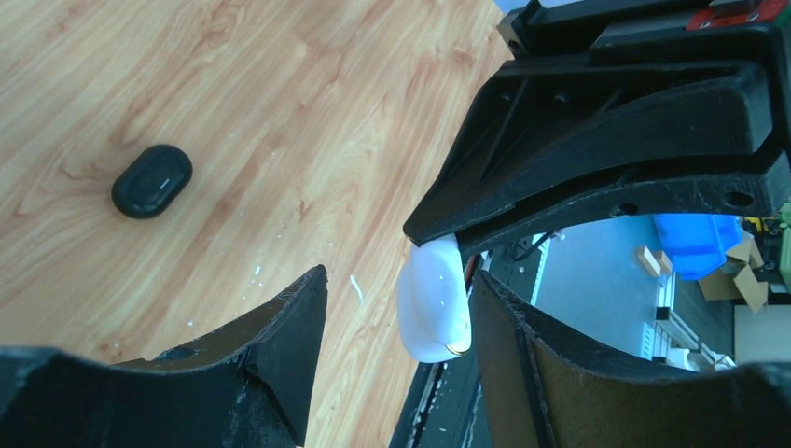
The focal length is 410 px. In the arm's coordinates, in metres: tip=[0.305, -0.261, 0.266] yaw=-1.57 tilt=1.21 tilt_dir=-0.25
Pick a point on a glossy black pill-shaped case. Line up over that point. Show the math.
Glossy black pill-shaped case: at (158, 175)
Where the gripper would land: (237, 303)
Offset right in the image ≈ -0.076 m
Offset up in the image ≈ 0.094 m
Image right, in the arm's axes = (cos(yaw), sin(yaw)) = (cos(-1.57), sin(-1.57)) = (0.001, -1.000)
Image up, in the arm's axes = (-sin(yaw), cos(yaw)) = (1.000, 0.001)
Move = offset right * image right + offset up * image up = -0.076 * (0.001, -1.000) + 0.094 * (1.000, 0.001) = (0.094, 0.076) m
Goal = tip + move = (0.305, -0.261) + (0.094, 0.076) = (0.399, -0.185) m
Length of the move = sqrt(0.094^2 + 0.076^2) = 0.121 m
Lined up before moving (within 0.02 m)? 0.121 >= 0.02, so no
